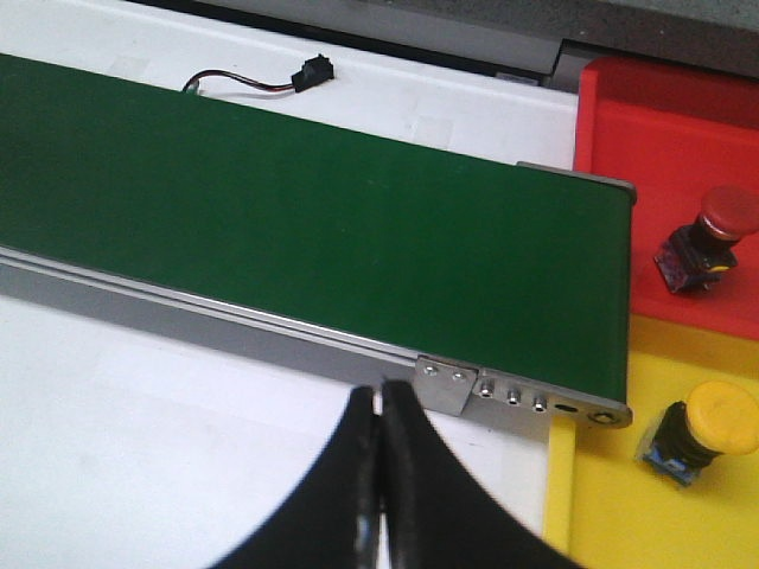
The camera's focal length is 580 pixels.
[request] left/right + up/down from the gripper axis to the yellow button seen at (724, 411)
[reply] It's 17.0 centimetres to the right and 9.9 centimetres down.
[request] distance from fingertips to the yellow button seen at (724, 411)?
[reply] Looks like 25.1 centimetres.
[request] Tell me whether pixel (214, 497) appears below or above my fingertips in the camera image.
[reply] Pixel (214, 497) appears below the fingertips in the camera image.
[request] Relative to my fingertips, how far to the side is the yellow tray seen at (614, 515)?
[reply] My estimate is 13.2 centimetres to the right.
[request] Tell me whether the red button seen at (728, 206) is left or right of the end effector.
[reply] Right.
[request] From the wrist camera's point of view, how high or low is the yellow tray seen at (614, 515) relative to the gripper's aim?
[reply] Shift 17.8 centimetres down to line up.
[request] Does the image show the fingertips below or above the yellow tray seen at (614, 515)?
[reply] The fingertips appear above the yellow tray seen at (614, 515) in the image.
